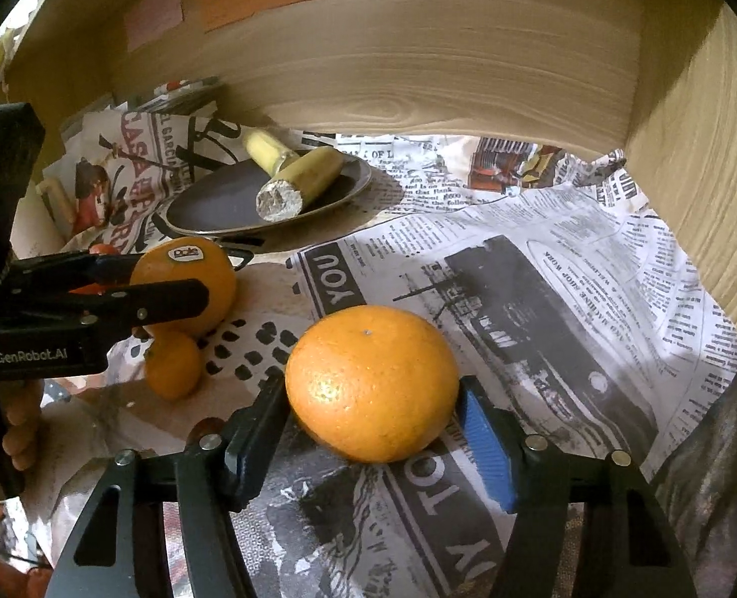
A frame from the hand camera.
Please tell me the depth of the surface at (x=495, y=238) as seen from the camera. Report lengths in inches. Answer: 8.0
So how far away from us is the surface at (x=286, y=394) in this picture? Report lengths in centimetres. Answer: 10.6
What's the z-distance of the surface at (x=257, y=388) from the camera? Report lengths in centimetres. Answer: 14.0
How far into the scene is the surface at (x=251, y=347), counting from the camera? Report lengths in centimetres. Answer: 15.7
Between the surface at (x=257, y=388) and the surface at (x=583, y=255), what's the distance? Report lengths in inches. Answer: 9.2
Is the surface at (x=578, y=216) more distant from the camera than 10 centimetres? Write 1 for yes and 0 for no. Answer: 1
